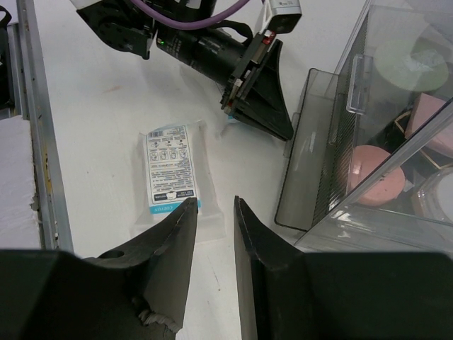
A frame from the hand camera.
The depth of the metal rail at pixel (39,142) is 42.3 cm.
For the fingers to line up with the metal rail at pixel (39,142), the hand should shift 28.4 cm left.
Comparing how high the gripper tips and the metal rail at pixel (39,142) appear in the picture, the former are lower.
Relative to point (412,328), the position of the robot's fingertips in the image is higher.
